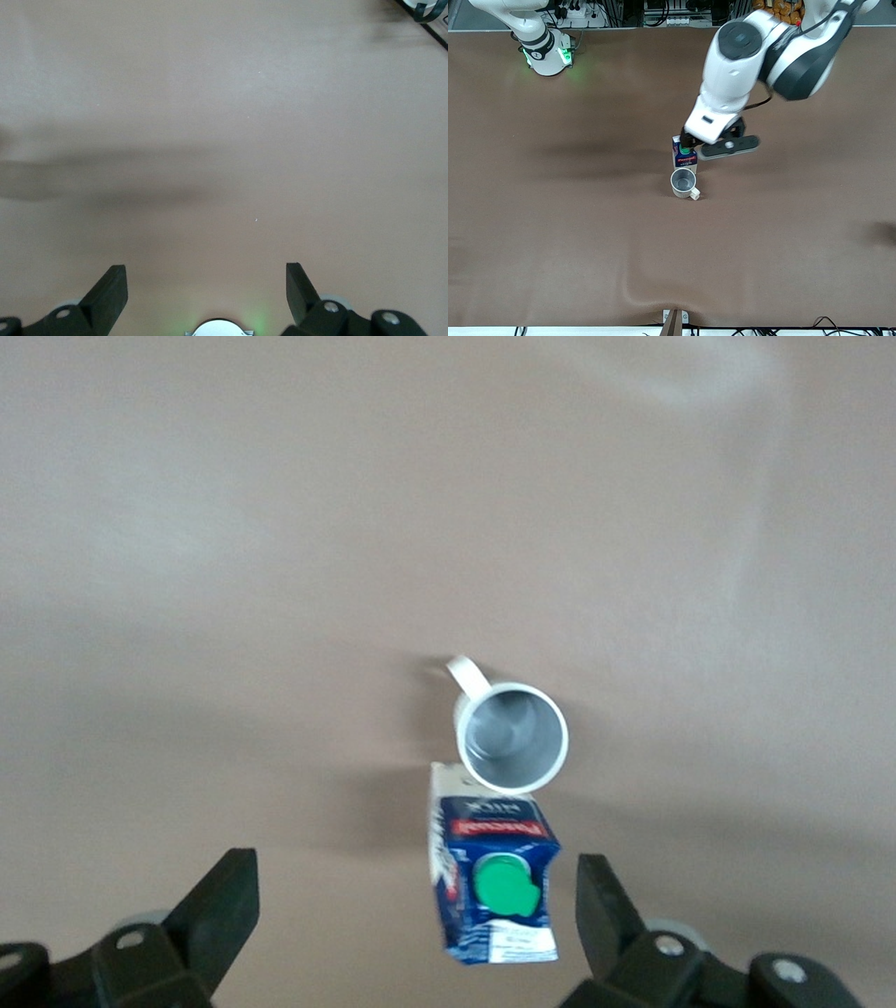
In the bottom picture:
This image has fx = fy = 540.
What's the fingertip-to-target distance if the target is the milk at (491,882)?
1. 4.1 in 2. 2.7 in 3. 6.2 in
3. 6.2 in
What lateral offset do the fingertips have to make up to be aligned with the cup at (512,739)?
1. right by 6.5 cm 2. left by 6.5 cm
1. right by 6.5 cm
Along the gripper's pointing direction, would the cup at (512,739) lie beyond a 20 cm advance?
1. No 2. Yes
2. Yes
